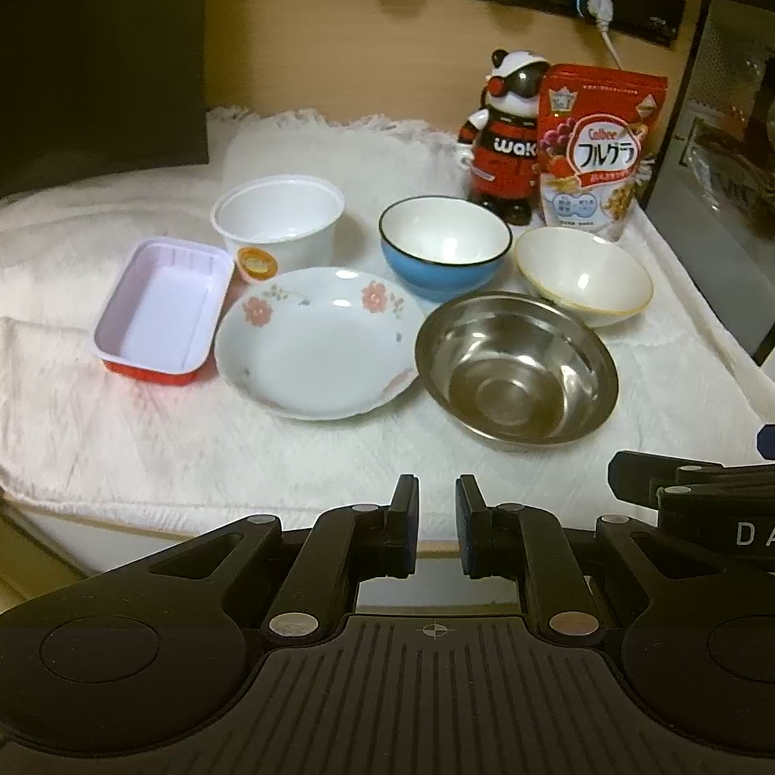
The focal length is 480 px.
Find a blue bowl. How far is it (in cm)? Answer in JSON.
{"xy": [445, 248], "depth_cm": 53.9}
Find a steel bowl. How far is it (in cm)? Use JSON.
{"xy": [518, 375], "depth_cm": 44.6}
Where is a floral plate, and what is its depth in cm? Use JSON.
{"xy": [318, 349], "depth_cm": 43.8}
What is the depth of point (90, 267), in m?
0.449
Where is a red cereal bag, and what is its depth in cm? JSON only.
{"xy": [597, 149], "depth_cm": 56.0}
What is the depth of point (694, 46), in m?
0.470
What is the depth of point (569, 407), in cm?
41.7
